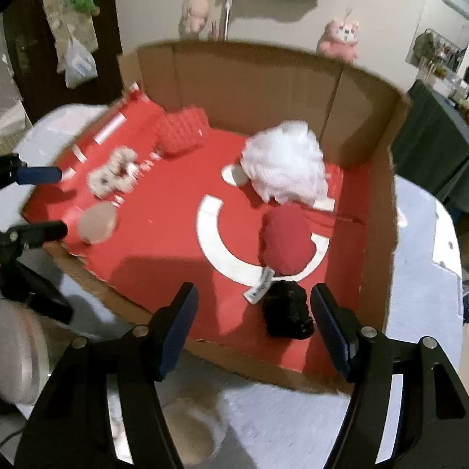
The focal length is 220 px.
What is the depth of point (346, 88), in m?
0.188
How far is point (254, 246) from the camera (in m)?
0.211
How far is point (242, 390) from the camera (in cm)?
14.7
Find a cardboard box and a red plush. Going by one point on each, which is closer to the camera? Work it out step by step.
Cardboard box: pixel (249, 88), depth ≈ 23.2 cm
Red plush: pixel (289, 248), depth ≈ 18.0 cm
Depths: 18.0 < 23.2
Closer to the camera: red plush
